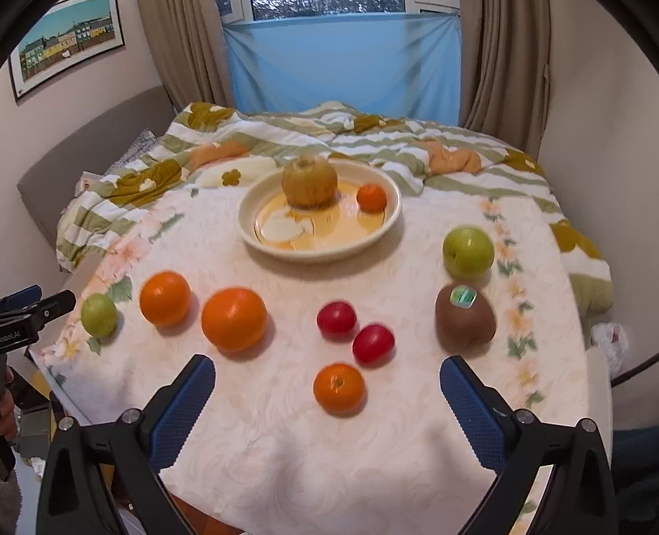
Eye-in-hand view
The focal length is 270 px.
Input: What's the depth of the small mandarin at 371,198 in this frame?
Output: Roughly 0.31 meters from the viewpoint.
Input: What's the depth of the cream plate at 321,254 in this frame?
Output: Roughly 0.25 meters from the viewpoint.
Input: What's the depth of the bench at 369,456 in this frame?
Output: Roughly 0.16 meters from the viewpoint.
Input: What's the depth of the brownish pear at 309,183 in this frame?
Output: Roughly 0.31 meters from the viewpoint.
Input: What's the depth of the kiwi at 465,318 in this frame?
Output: Roughly 0.19 meters from the viewpoint.
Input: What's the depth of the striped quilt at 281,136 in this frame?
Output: Roughly 0.92 meters from the viewpoint.
